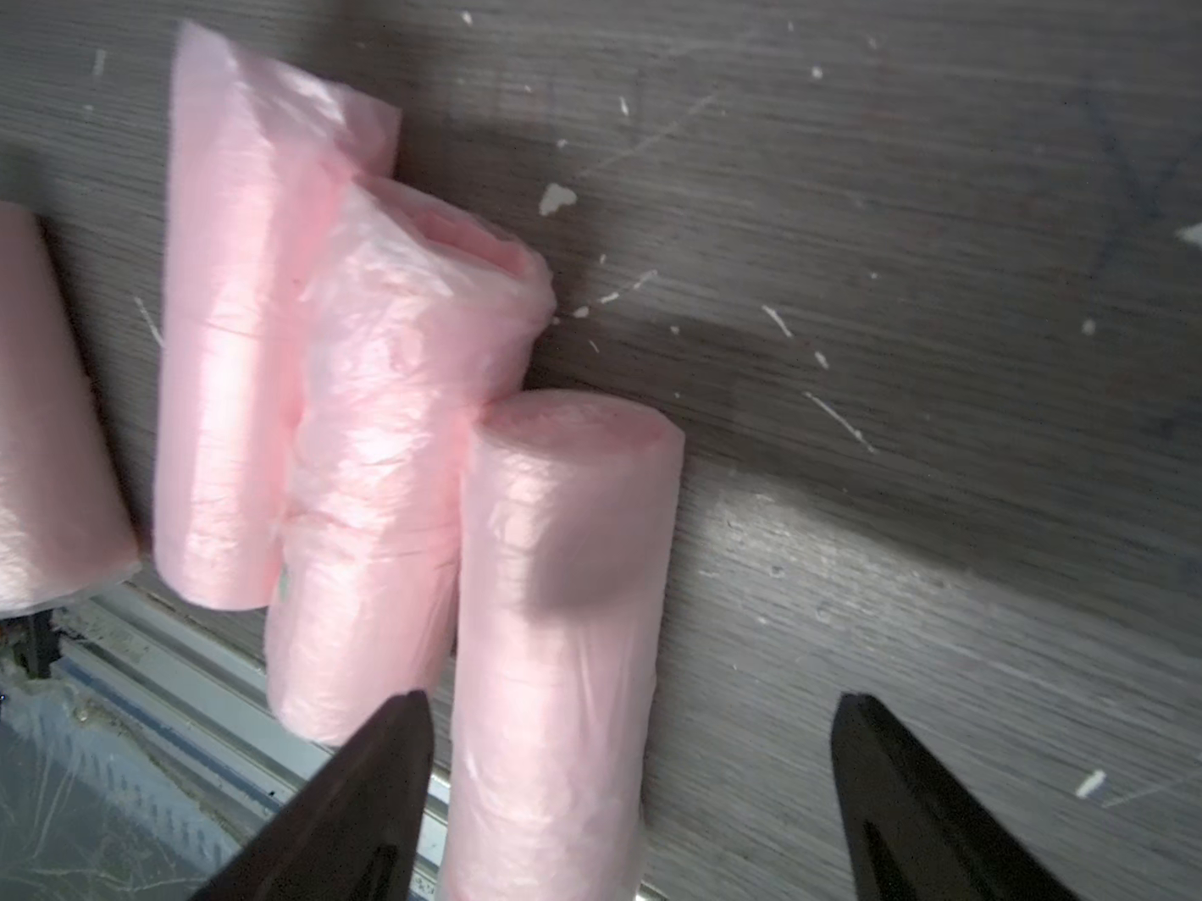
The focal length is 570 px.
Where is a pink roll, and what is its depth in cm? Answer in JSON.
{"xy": [273, 136], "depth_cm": 12.3}
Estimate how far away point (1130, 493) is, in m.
0.11
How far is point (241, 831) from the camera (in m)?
0.26
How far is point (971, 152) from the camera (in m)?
0.11
